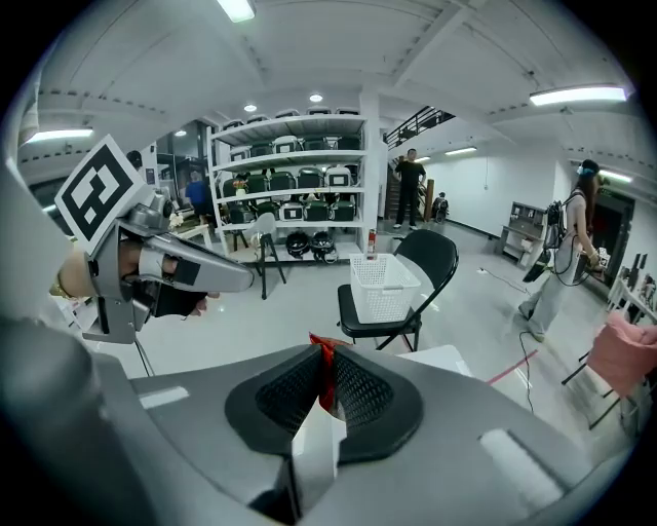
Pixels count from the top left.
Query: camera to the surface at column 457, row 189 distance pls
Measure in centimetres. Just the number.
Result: 384.7
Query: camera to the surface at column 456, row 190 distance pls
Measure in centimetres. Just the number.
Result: 389.0
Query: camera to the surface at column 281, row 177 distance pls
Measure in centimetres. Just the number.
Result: 170.5
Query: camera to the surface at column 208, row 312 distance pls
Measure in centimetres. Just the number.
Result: 127.5
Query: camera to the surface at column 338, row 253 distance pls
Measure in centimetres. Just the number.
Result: 206.8
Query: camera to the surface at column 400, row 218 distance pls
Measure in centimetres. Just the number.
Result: 306.4
